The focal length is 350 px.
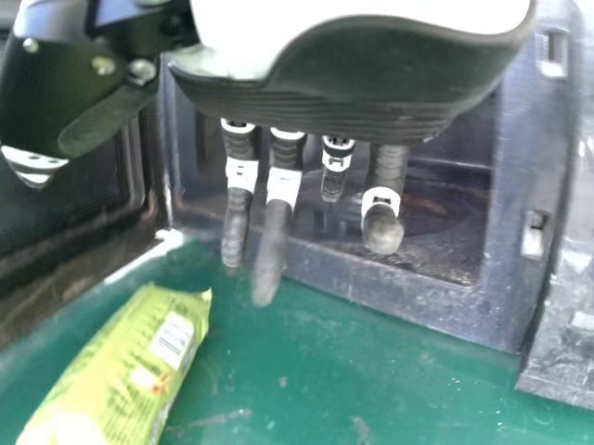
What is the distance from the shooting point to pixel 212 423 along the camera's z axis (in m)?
0.173

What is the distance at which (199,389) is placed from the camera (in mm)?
195

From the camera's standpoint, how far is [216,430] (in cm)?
16.8

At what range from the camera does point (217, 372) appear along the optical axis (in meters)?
0.208

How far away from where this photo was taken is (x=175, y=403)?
18.3 cm

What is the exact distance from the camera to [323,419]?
17.7 centimetres

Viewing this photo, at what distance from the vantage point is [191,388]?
19.5cm

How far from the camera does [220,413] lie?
0.179 meters
